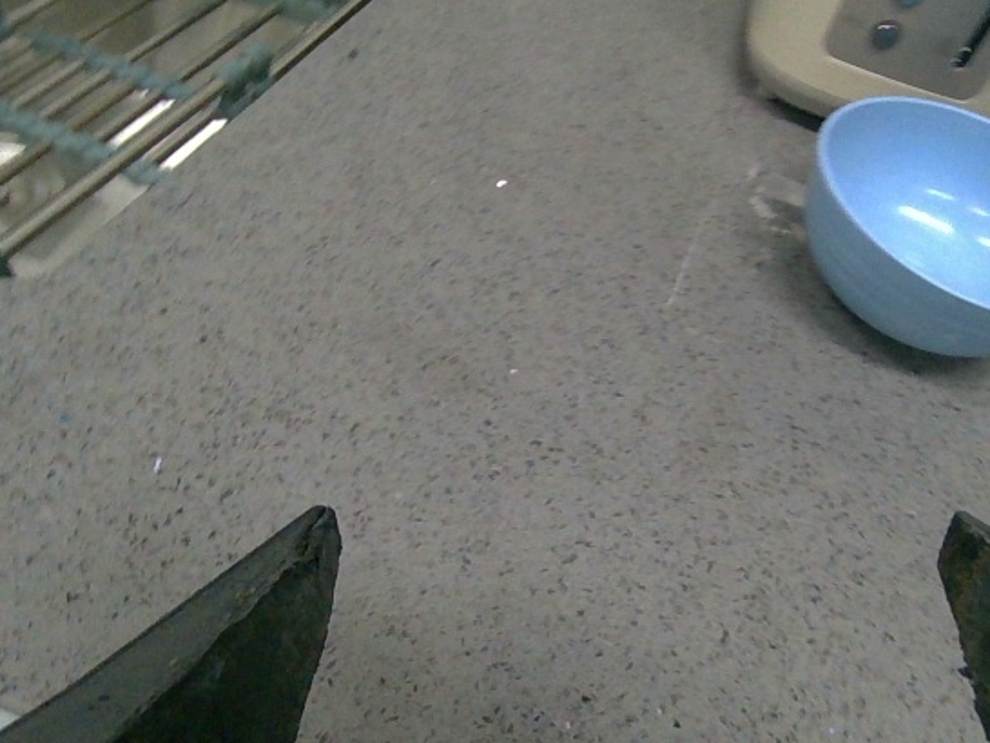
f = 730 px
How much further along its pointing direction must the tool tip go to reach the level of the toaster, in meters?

Approximately 0.307 m.

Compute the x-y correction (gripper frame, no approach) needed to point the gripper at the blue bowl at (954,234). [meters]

Right by 0.181 m; down by 0.037 m.

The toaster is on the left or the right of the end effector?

Right.

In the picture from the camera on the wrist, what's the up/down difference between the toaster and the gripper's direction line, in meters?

Up by 0.050 m.

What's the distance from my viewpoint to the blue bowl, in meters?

Approximately 0.352 m.

